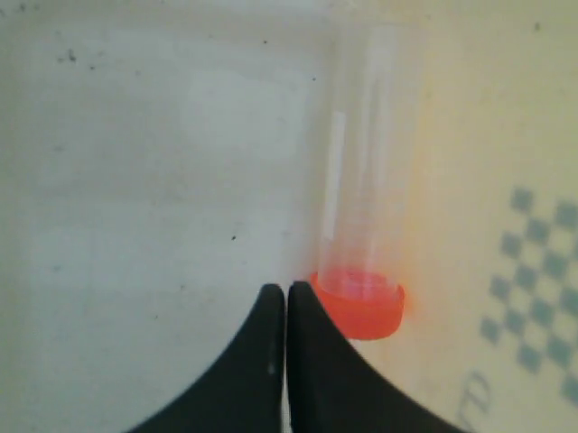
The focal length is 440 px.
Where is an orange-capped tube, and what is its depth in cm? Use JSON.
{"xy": [358, 288], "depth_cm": 15.8}
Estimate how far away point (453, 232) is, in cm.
14.3
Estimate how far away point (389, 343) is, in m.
0.172
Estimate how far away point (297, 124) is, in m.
0.149
